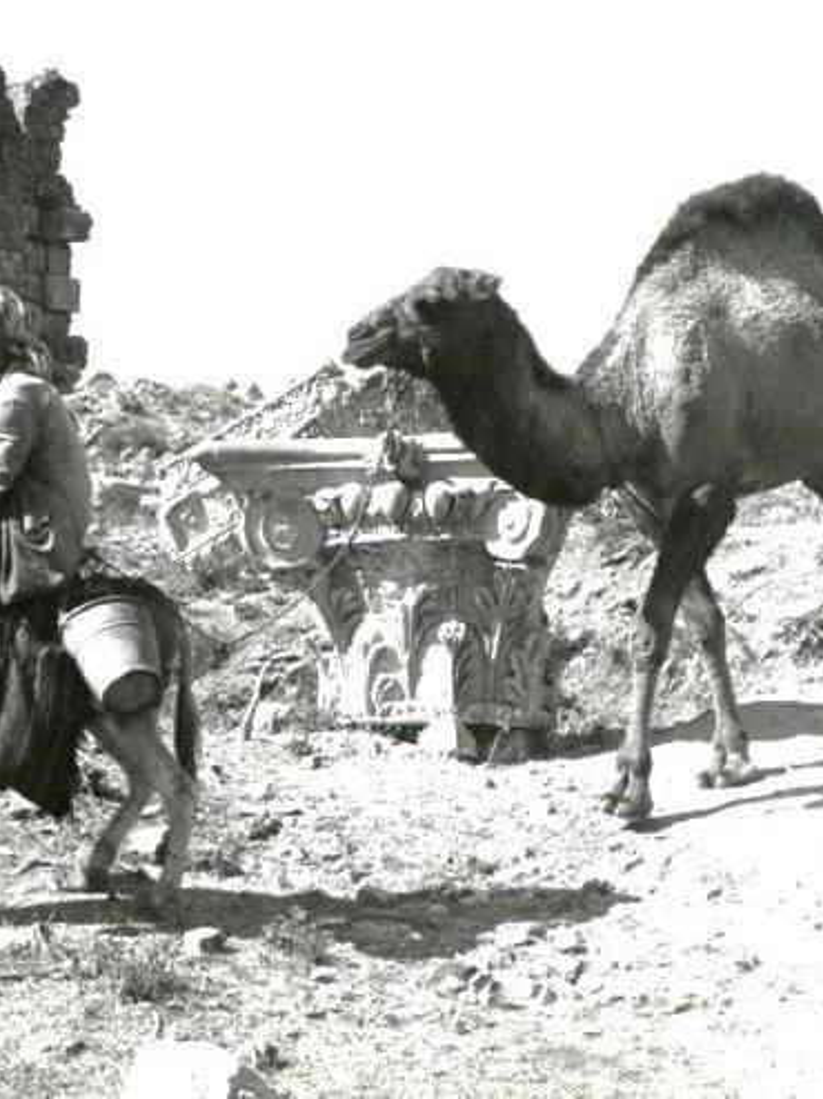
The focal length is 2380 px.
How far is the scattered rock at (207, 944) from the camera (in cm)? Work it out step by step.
Edges: (181, 943), (227, 939)
Physical size ≈ 15.5 cm
Size in the image = sqrt((227 - 181)^2 + (943 - 939)^2) = 46 px
Depth = focal length * physical size / size in the image = 2380 * 15.5 / 46 = 802.0 cm
